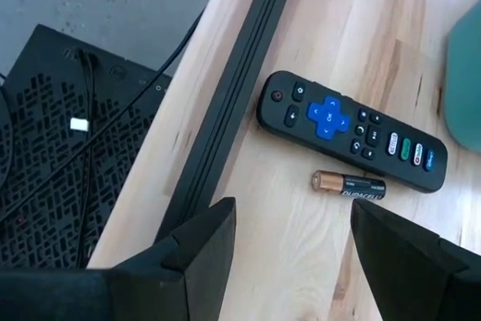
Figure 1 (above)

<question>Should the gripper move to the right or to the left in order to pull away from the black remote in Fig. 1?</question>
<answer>left</answer>
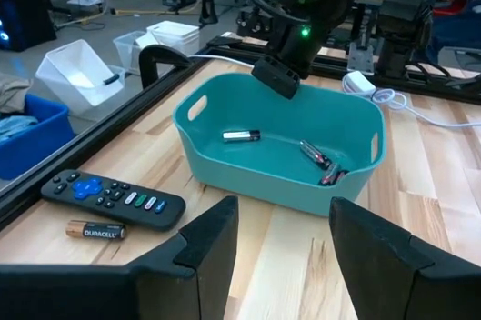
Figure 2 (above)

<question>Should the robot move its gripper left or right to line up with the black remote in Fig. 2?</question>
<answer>left</answer>
